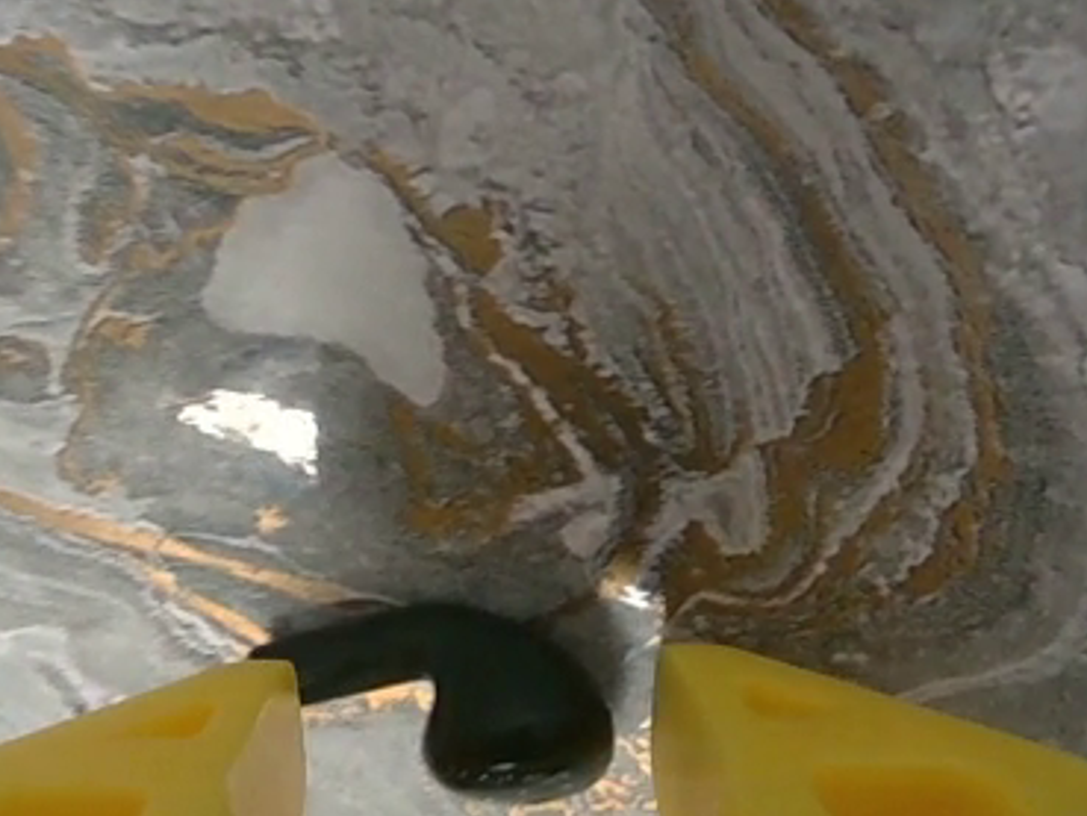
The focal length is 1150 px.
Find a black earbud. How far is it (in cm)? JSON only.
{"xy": [522, 717], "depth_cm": 9.2}
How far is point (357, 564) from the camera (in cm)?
10.1
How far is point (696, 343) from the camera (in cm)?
8.7
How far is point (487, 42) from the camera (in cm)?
8.5
